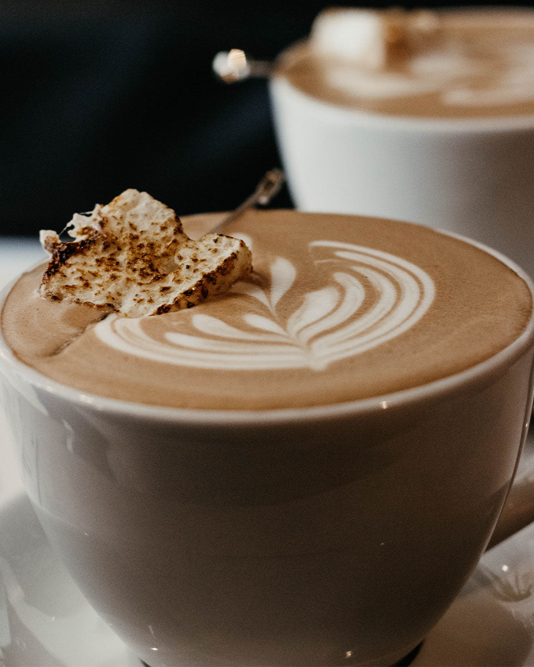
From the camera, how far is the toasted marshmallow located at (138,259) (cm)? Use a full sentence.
The camera is separated from the toasted marshmallow located at (138,259) by 24.3cm.
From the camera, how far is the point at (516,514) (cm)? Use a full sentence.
The camera is separated from the point at (516,514) by 24.9cm.
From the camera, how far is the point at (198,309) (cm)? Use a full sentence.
The camera is separated from the point at (198,309) by 22.7cm.
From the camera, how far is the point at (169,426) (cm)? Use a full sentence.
The camera is separated from the point at (169,426) by 19.8cm.
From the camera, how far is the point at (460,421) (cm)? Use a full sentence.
The camera is separated from the point at (460,421) by 20.7cm.
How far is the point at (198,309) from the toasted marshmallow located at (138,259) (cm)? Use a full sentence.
Measured in 3D, the distance from the point at (198,309) to the toasted marshmallow located at (138,259) is 2.2cm.
